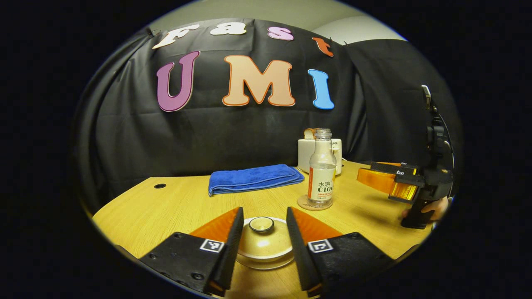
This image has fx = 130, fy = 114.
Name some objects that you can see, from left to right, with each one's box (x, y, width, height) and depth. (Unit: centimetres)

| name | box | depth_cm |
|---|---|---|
| colorful decorative letter | [157, 51, 43, 61] | 44.8 |
| blue towel | [209, 164, 95, 32] | 46.7 |
| colorful decorative letter | [222, 55, 73, 51] | 49.7 |
| round coaster | [297, 195, 35, 16] | 29.7 |
| white toaster | [298, 139, 44, 37] | 53.6 |
| bread slice | [304, 128, 12, 12] | 52.1 |
| clear bottle | [307, 128, 29, 80] | 24.0 |
| colorful decorative letter | [308, 69, 26, 41] | 62.0 |

